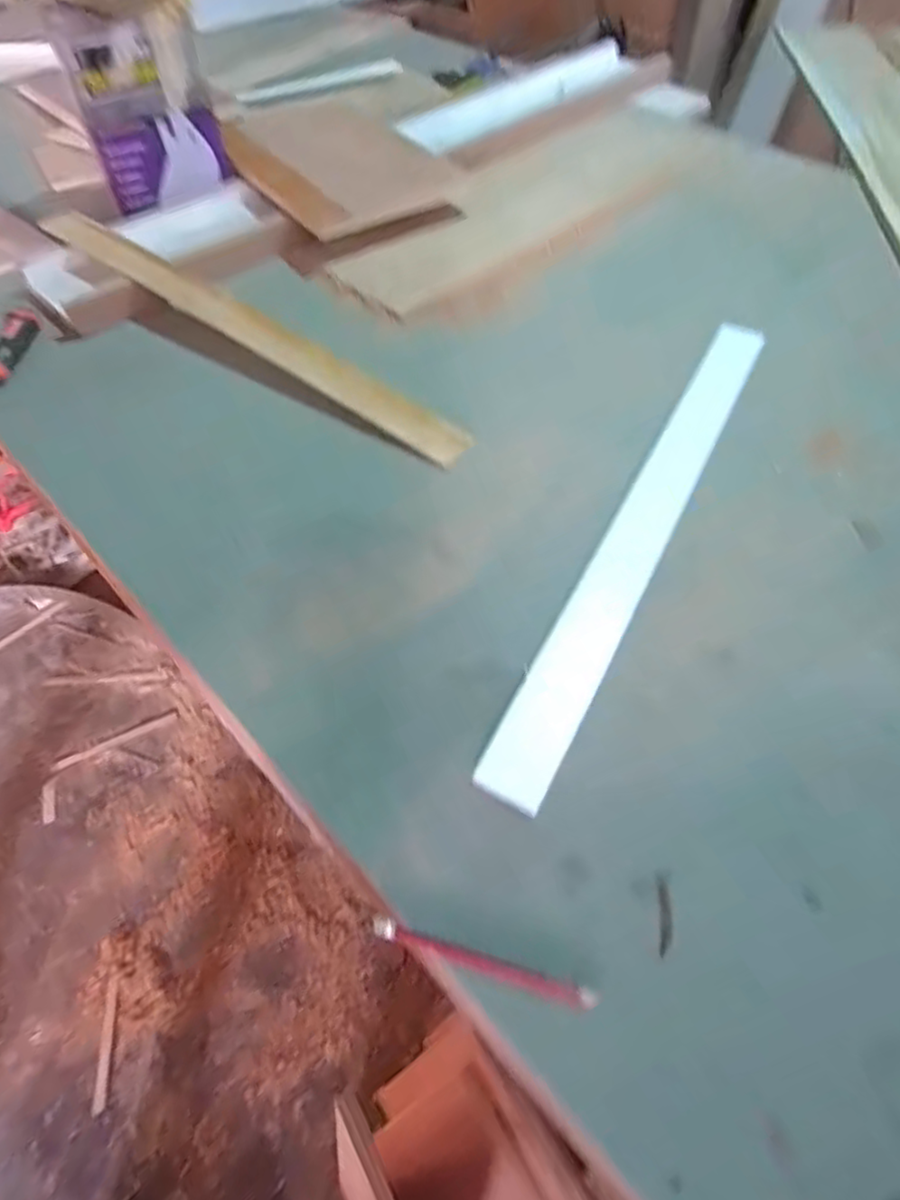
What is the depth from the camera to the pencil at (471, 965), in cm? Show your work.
Edges: (373, 925), (596, 1005)
Real size across the line of sight ≈ 14.2 cm
Apparent size = √((596 − 373)² + (1005 − 925)²) = 237 px
Focal length ≈ 650 px
Distance from the camera = focal length × real size ÷ apparent size = 650 × 14.2 ÷ 237 = 38.9 cm
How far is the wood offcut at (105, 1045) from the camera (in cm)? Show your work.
Edges: (115, 974), (97, 1116)
Real size across the line of sight ≈ 22.8 cm
Apparent size = √((115 − 97)² + (1116 − 974)²) = 143 px
Distance from the camera = focal length × real size ÷ apparent size = 650 × 22.8 ÷ 143 = 103.6 cm
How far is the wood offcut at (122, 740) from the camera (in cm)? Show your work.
Edges: (52, 771), (178, 714)
Real size across the line of sight ≈ 28.1 cm
Apparent size = √((178 − 52)² + (771 − 714)²) = 138 px
Distance from the camera = focal length × real size ÷ apparent size = 650 × 28.1 ÷ 138 = 132.4 cm
